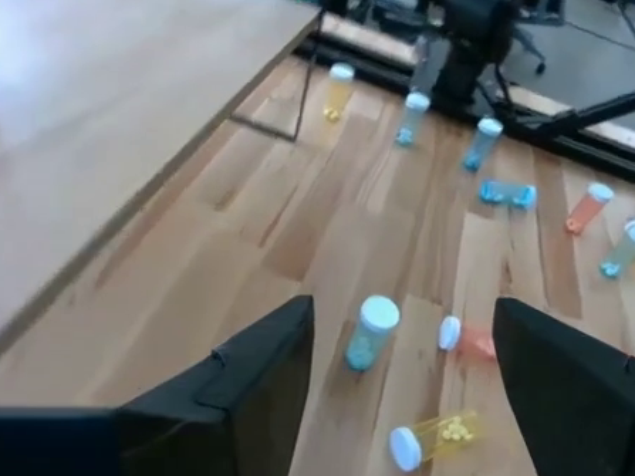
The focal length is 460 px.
the spot at <189, 192> ↔ the spot at <44, 284> distance (cm) = 25.9
the spot at <377, 448> depth (cm) = 30.7
closest to lens, the spot at <330, 458> or the spot at <425, 186> = spot at <330, 458>
deeper of the spot at <44, 284> and the spot at <306, 29> = spot at <306, 29>
the spot at <601, 83> distance to camera (cm) = 299.6
